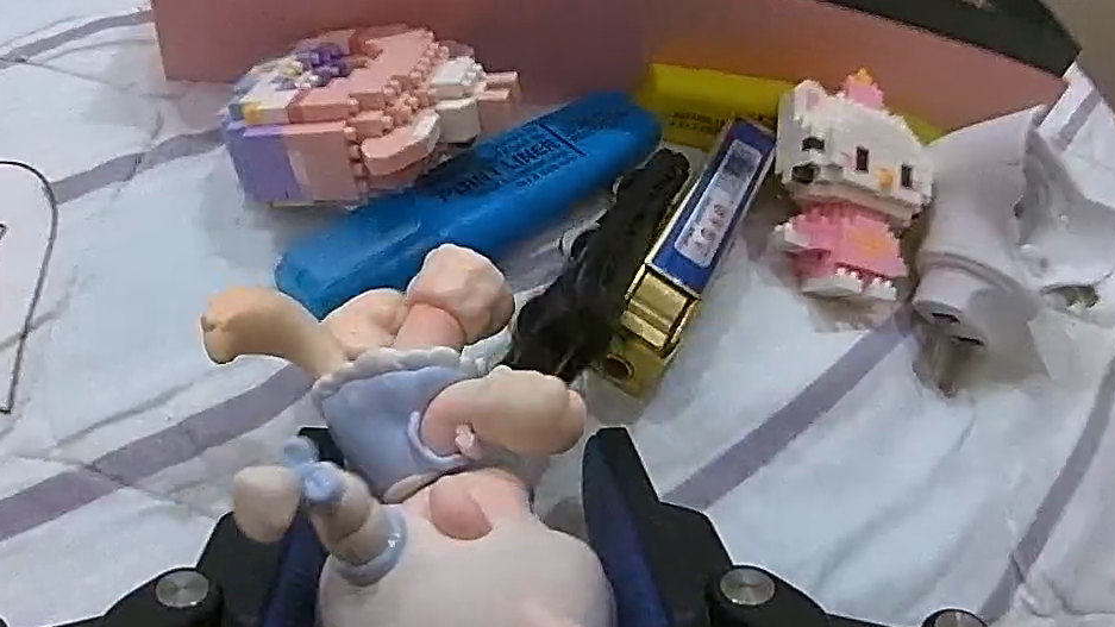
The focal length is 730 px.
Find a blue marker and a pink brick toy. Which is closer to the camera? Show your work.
Blue marker: pixel (522, 177), depth ≈ 15.8 cm
Pink brick toy: pixel (344, 118), depth ≈ 13.8 cm
Depths: 13.8 < 15.8
Closer to the camera: pink brick toy
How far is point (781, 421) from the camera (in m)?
0.14
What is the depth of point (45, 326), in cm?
13.3
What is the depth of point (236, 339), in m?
0.10
